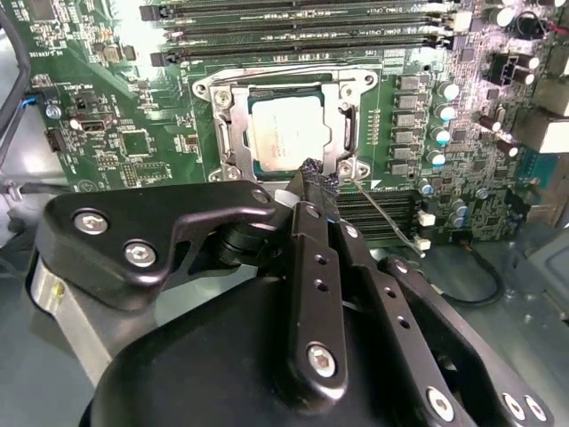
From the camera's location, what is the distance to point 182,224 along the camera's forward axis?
3.35 inches

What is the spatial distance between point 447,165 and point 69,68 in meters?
0.23

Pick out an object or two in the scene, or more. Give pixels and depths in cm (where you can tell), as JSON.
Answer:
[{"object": "green board", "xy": [108, 107], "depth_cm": 20.2}, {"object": "cpu cover", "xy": [228, 125], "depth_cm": 20.3}, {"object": "thin wire locking lever", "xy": [386, 216]}]

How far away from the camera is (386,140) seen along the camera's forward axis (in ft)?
0.71

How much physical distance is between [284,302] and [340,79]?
152mm

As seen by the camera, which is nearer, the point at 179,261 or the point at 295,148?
the point at 179,261

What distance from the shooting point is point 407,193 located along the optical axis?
9.07 inches

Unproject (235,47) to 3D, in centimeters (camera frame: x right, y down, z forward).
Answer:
(-2.5, -8.6, 18.4)

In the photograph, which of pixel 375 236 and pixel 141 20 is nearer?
pixel 141 20

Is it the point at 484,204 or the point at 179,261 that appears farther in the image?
the point at 484,204

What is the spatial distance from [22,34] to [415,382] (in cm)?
23.4

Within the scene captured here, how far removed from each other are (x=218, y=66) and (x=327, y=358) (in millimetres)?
170

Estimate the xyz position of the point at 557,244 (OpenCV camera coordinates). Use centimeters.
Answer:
(15.3, 1.8, 19.4)

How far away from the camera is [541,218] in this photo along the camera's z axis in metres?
0.22

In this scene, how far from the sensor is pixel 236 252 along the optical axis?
108 mm

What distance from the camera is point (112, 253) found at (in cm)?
6.7

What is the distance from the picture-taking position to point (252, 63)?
189mm

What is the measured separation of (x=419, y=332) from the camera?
0.08m
